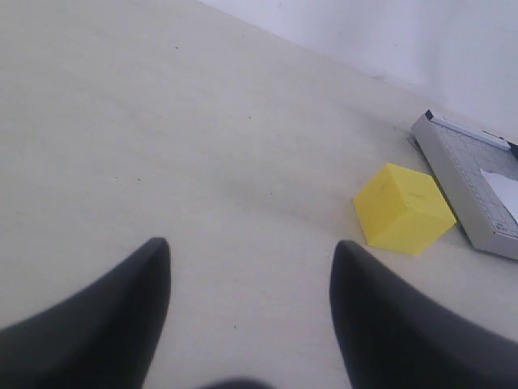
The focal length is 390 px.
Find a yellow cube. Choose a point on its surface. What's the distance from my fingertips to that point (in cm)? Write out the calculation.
Where the fingertips would meet: pixel (252, 268), depth: about 12.1 cm
Yellow cube: pixel (403, 212), depth: about 35.3 cm
Ahead = object depth - fingertip depth = 35.3 - 12.1 = 23.2 cm
Right of the fingertips: about 13.6 cm
Down from the fingertips: about 0.4 cm
Total distance = sqrt(ahead^2 + right^2 + down^2) = sqrt(23.2^2 + 13.6^2 + 0.4^2) = 26.9 cm
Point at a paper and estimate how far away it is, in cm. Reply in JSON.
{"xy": [504, 186], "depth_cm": 52.8}
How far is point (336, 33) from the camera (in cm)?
64.9
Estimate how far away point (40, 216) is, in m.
0.266
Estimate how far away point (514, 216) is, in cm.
47.8
